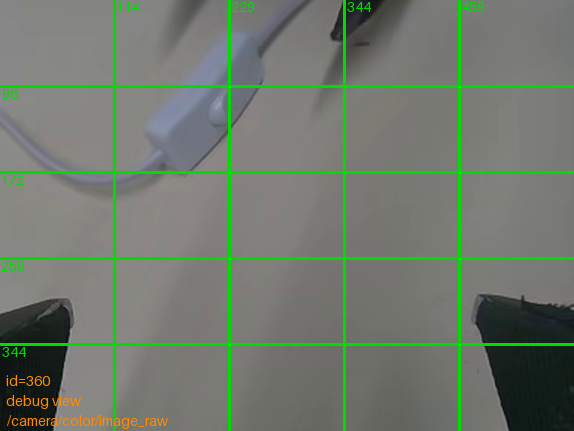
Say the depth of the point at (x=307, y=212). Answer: about 21.4 centimeters
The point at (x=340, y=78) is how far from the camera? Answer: about 24.3 centimeters
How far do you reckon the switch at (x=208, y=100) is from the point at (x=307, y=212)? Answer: about 5.6 centimeters
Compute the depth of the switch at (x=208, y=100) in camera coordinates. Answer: about 22.0 centimeters
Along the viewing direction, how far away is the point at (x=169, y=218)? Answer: about 22.0 centimeters
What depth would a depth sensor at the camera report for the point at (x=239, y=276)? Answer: about 20.4 centimeters
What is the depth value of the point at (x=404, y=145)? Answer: about 22.3 centimeters
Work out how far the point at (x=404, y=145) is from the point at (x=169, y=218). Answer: about 9.1 centimeters
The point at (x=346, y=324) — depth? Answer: about 19.0 centimeters
